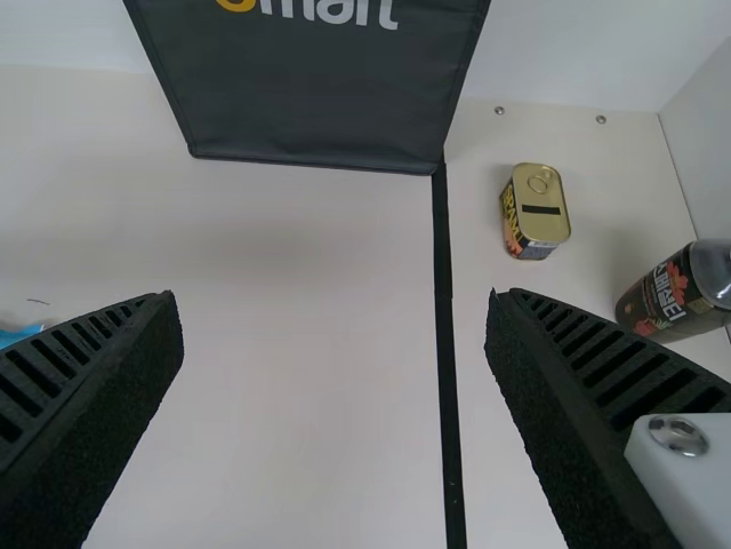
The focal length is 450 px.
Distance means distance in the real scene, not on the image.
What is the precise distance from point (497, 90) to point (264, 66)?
32.7cm

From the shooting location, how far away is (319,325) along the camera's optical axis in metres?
0.452

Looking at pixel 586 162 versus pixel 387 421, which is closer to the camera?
pixel 387 421

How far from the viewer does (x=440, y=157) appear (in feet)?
1.702

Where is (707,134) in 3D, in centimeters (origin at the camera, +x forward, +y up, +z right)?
(52.8, 16.6, 40.6)

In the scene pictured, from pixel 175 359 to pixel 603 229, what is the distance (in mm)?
534

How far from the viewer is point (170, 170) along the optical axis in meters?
0.519

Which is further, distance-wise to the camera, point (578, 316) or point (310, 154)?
point (310, 154)

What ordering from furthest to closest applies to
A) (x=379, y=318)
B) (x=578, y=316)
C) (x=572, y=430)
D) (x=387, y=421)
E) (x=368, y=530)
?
(x=379, y=318)
(x=387, y=421)
(x=368, y=530)
(x=578, y=316)
(x=572, y=430)

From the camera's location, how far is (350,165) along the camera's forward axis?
52.7 cm

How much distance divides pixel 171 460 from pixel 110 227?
25.7 cm

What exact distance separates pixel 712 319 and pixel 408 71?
34.5 centimetres

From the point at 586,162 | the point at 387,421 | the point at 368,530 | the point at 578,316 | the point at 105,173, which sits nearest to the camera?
the point at 578,316

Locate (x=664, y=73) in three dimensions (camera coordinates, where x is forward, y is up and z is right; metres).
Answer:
(0.559, 0.252, 0.375)

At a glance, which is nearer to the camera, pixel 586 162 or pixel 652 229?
pixel 652 229

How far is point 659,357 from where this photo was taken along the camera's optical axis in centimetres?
7.9

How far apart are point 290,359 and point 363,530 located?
0.532 feet

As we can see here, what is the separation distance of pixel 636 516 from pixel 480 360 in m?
0.404

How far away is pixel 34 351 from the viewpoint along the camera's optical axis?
0.082 metres

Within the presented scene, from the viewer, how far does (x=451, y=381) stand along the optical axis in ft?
1.434

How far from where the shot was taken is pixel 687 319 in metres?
0.393

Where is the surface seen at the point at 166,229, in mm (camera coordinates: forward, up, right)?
(486, 49, -218)

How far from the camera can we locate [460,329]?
1.510 ft
